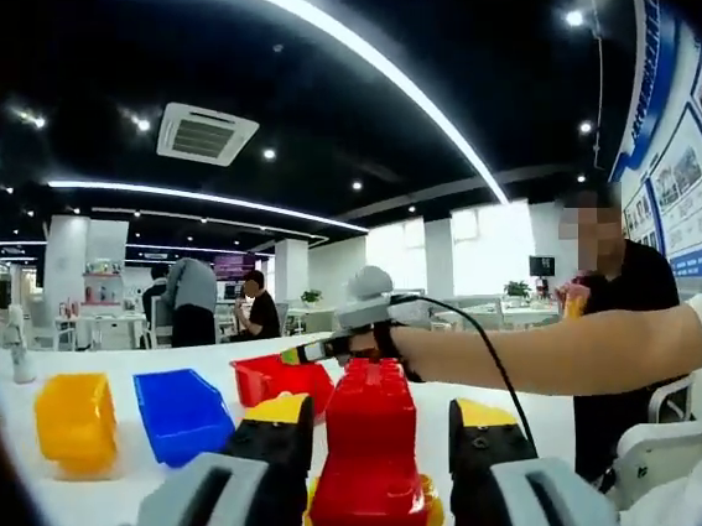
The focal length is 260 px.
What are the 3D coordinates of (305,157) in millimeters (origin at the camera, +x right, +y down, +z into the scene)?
(-602, -1350, 3147)

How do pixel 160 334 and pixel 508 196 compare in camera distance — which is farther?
pixel 508 196

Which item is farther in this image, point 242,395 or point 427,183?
point 427,183

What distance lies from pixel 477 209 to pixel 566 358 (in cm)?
463.8

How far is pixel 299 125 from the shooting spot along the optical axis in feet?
8.20

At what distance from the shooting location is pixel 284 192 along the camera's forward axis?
4.08 meters

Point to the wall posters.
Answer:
(701,147)

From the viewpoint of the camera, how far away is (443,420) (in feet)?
1.06

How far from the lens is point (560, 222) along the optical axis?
3178 millimetres

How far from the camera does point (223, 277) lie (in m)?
3.23

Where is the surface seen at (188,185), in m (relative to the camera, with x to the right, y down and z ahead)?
(-2.447, -1.192, 3.267)

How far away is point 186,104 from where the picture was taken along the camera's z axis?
1.53 m

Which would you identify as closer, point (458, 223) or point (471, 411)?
point (471, 411)

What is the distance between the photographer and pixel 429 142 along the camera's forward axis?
2.89 metres

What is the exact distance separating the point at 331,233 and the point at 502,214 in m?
3.58

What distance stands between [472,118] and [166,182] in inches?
159.49

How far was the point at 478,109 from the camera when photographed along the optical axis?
83.02 inches

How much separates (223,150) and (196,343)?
191.0cm

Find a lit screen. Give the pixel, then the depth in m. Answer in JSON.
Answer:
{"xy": [233, 265], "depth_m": 3.222}
